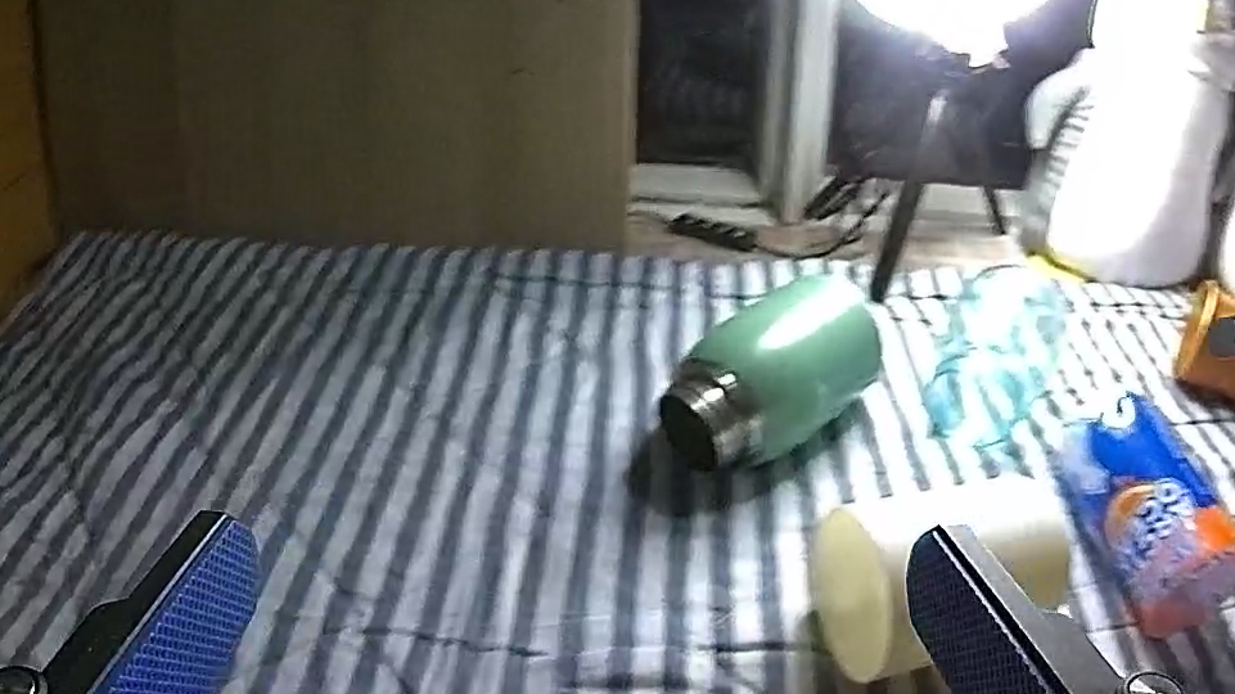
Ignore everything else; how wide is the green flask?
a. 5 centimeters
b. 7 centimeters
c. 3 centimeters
b
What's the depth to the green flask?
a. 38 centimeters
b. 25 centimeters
a
